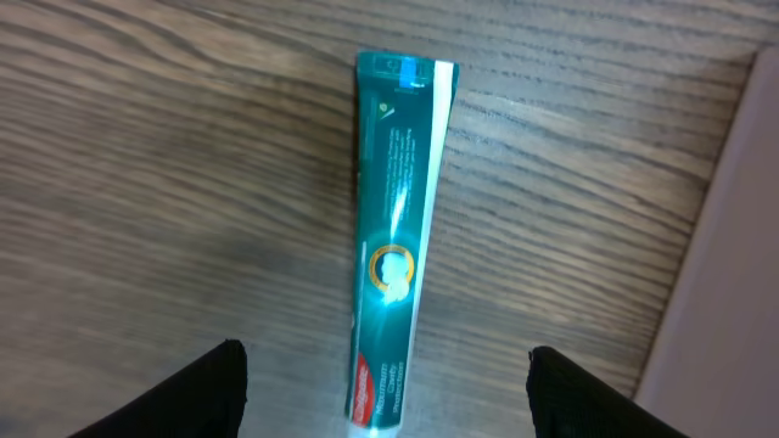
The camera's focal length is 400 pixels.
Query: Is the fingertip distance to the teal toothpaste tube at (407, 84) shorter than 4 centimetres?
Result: No
